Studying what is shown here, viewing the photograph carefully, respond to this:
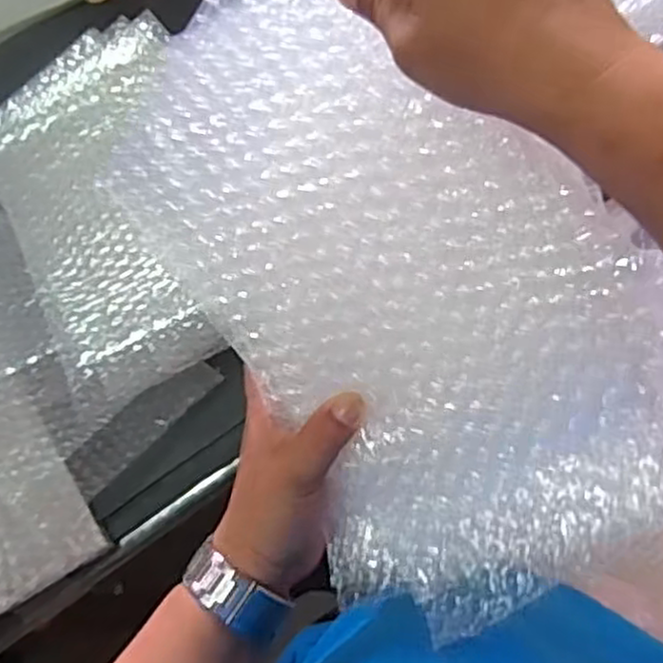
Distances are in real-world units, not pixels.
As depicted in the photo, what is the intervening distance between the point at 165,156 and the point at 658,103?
244 mm

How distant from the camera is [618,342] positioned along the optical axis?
28.3cm

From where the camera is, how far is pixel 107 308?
0.652 meters

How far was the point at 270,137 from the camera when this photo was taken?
0.340 m

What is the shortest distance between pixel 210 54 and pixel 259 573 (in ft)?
0.819

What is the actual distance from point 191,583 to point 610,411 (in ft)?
0.724

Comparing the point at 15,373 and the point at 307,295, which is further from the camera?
the point at 15,373

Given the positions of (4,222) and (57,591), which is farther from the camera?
(4,222)

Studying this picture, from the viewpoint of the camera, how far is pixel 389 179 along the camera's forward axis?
318 millimetres

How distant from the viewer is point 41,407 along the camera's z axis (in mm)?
683

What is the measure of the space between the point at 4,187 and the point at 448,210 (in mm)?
552

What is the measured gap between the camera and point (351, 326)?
35.1 centimetres

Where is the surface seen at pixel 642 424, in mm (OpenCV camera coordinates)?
(128, 38, 288)

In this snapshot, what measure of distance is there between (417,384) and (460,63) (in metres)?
0.158

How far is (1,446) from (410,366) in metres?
0.467

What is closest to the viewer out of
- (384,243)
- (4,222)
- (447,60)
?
(447,60)

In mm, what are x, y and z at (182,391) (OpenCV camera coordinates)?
(-135, 52, 692)

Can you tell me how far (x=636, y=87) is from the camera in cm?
21.5

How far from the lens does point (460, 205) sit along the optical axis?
1.009 ft

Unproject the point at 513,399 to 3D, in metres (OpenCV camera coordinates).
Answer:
(0.082, 0.030, 0.319)

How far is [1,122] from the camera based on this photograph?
2.518 ft

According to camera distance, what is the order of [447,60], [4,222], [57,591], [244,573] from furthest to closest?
[4,222] → [57,591] → [244,573] → [447,60]

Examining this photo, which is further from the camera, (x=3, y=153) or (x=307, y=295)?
(x=3, y=153)
